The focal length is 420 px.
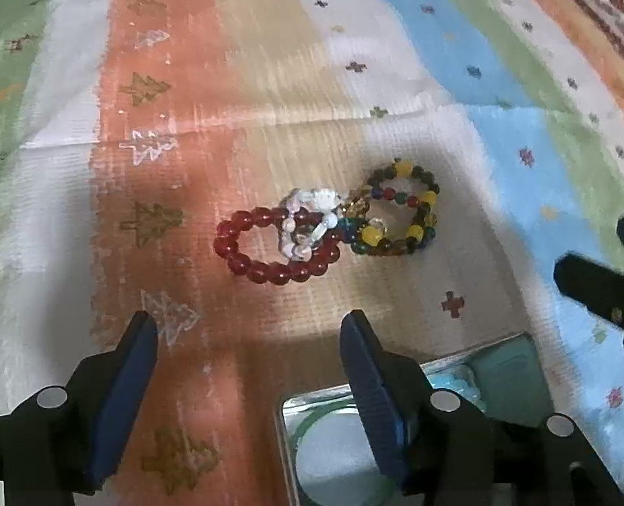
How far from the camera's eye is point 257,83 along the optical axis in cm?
32.8

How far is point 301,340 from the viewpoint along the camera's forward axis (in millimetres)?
245

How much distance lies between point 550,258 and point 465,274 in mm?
91

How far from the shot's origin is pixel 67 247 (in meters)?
0.234

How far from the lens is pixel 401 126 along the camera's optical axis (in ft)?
1.090

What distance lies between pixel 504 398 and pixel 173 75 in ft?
1.135

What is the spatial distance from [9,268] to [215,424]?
0.549ft

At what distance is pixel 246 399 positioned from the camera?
22.1 centimetres

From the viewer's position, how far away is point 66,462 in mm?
60

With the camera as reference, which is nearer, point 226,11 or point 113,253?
point 113,253

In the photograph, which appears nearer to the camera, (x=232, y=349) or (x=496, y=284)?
(x=232, y=349)

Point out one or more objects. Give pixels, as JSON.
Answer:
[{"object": "red bracelet", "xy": [271, 247]}, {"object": "white bracelet", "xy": [307, 217]}, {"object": "green bangle", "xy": [340, 505]}, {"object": "multicoloured bracelet", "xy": [395, 208]}]

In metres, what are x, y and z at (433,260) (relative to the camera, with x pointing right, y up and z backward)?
(0.087, -0.006, -0.286)

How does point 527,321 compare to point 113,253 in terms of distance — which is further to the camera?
point 527,321

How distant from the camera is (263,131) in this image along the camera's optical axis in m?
0.306

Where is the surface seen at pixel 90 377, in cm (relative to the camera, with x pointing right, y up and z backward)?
(-4.9, -3.0, -8.2)

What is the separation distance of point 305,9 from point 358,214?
25.3 centimetres

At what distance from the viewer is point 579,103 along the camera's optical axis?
1.387 feet
